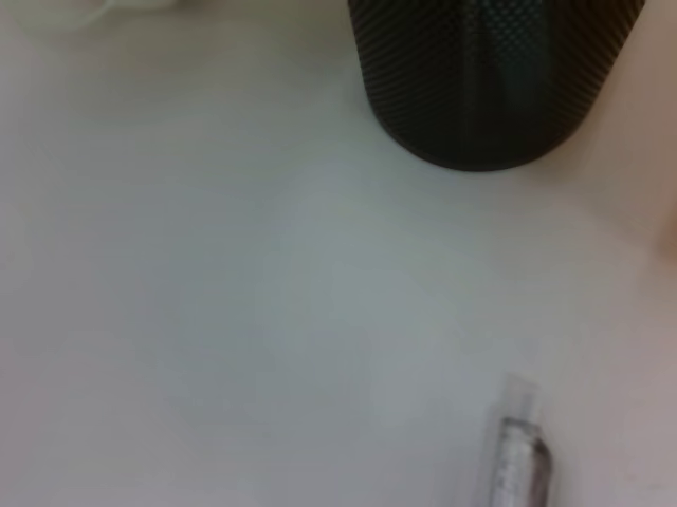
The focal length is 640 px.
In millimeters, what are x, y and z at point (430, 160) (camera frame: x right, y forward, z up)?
(28, 212, 32)

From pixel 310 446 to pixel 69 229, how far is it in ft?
0.374

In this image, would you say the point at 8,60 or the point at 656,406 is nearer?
the point at 656,406

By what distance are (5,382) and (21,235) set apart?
0.052 meters

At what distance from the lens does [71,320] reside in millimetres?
219

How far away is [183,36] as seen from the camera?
0.789 feet

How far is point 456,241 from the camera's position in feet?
0.683

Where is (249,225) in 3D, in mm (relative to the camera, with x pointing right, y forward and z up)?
(-33, 219, 10)

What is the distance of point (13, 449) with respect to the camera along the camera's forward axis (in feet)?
0.691

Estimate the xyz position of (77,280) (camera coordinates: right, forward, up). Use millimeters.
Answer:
(-92, 223, -9)

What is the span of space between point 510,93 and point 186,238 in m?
0.117

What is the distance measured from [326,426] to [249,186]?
85mm

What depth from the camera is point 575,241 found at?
203 millimetres

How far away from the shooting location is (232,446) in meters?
0.201

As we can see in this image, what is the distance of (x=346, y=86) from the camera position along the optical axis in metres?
0.227

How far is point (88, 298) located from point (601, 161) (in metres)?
0.177

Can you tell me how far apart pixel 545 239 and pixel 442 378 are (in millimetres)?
55

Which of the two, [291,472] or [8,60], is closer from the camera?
[291,472]

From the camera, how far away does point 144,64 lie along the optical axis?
0.786ft

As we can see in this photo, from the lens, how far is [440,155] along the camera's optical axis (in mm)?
206

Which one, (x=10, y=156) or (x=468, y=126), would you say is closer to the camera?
(x=468, y=126)
